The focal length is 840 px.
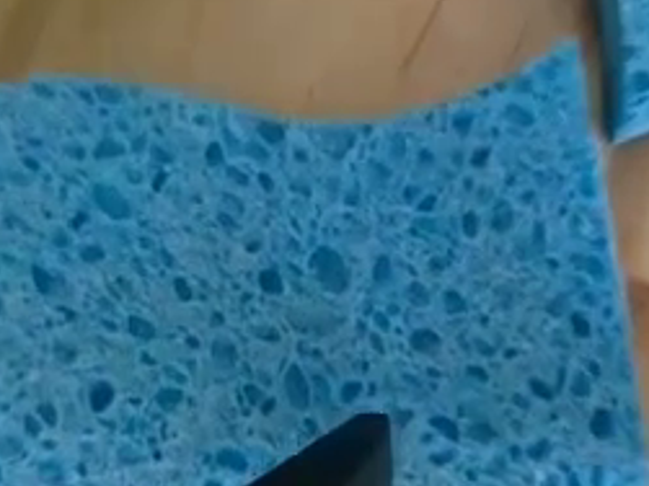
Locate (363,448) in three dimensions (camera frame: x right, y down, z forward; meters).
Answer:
(0.004, 0.023, 0.092)

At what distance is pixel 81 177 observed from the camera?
121mm

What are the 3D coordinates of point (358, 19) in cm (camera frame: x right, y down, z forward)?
(0.6, -3.4, 13.4)

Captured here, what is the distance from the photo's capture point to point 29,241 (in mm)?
121

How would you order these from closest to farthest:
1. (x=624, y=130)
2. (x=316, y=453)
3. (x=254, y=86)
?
(x=316, y=453) → (x=624, y=130) → (x=254, y=86)

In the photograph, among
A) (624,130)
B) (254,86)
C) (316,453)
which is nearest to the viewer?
(316,453)

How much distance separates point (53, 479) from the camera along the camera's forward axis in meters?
0.118

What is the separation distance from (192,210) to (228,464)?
0.112ft

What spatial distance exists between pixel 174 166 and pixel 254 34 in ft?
0.095

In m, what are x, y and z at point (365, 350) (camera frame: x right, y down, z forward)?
(0.006, 0.014, 0.113)

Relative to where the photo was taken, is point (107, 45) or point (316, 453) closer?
point (316, 453)

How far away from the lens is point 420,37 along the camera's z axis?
132 mm

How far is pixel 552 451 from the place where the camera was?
10.8cm

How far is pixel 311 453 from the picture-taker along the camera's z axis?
0.092 meters

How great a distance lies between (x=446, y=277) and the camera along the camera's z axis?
11.2 cm

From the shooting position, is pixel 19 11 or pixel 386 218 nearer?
pixel 386 218

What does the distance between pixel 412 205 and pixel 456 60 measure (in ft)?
0.100

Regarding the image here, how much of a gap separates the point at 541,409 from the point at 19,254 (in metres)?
0.072

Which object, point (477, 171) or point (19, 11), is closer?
point (477, 171)

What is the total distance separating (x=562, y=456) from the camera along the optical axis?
4.25 inches

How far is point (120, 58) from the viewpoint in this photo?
0.458 ft

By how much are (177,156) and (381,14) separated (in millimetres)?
40
